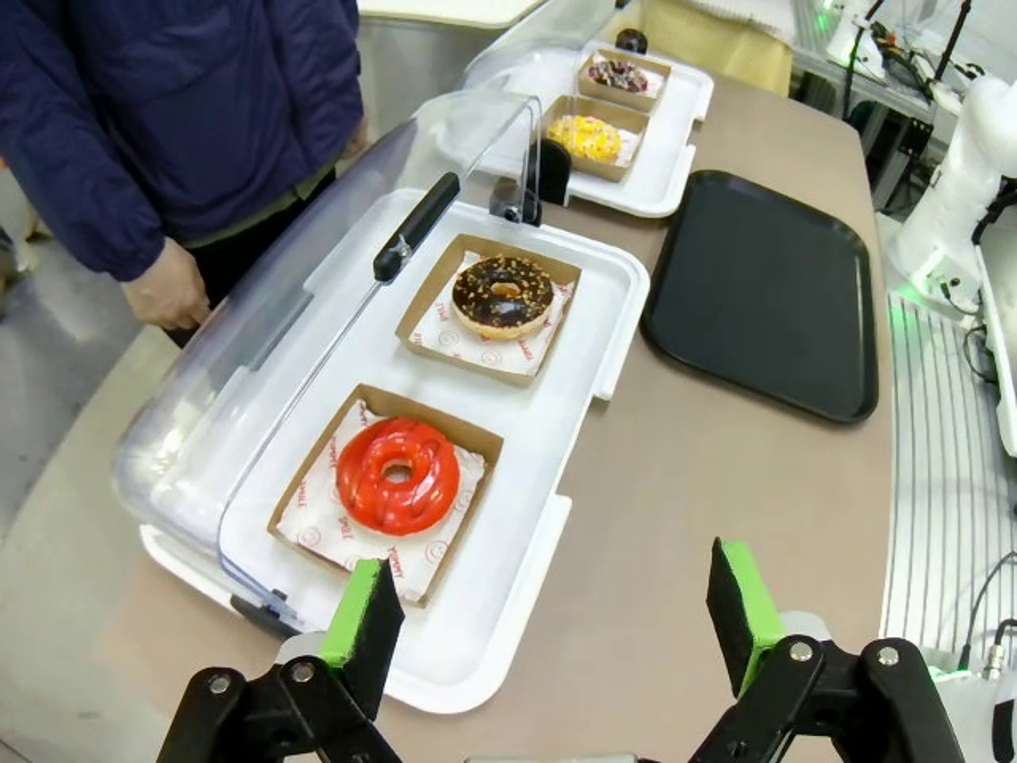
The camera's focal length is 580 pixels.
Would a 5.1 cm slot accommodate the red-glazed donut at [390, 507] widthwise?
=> nope
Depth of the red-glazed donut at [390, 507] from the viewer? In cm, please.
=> In this image, the depth of the red-glazed donut at [390, 507] is roughly 39 cm.
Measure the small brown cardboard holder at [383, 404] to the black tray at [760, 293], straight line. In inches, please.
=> Measured in 3D, the distance from the small brown cardboard holder at [383, 404] to the black tray at [760, 293] is 17 in.
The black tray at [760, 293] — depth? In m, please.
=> From where the picture was taken, the black tray at [760, 293] is about 0.59 m away.
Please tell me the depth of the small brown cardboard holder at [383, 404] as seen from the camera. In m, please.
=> The distance from the camera to the small brown cardboard holder at [383, 404] is 0.46 m.
